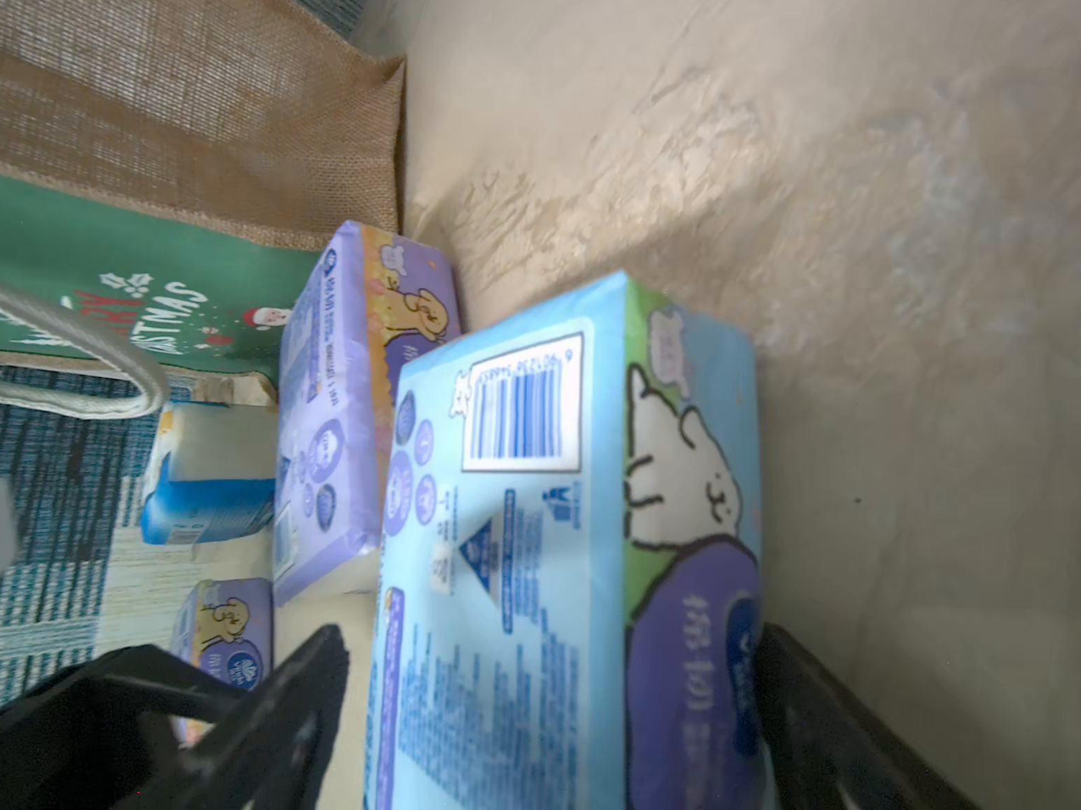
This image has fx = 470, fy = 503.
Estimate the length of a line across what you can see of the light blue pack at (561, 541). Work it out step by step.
True span ≈ 10.0 cm
Edges: (383, 541), (760, 541)
Span in pixels = 760 - 383 = 377 px
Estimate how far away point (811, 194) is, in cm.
11.9
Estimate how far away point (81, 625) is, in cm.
63.3
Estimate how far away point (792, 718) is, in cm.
8.3
